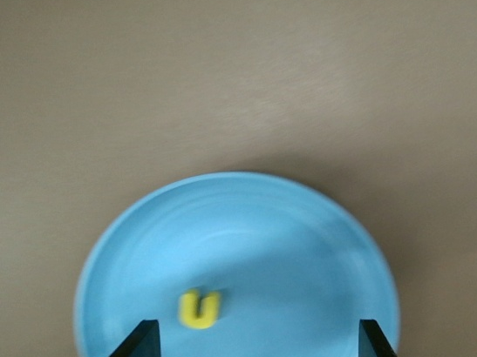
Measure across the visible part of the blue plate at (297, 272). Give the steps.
Physical span ≈ 19.0 cm
Edge pixels: (78, 288), (394, 288)
Span in pixels = 394 - 78 = 316 px
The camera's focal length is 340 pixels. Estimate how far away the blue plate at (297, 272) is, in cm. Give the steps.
Depth = focal length · physical span / span in pixels = 340 · 19.0 / 316 = 20.4 cm
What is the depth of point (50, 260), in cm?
22.1
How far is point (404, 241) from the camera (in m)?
0.22
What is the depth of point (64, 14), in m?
0.20
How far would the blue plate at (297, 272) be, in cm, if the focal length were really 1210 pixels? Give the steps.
Depth = focal length · physical span / span in pixels = 1210 · 19.0 / 316 = 72.8 cm
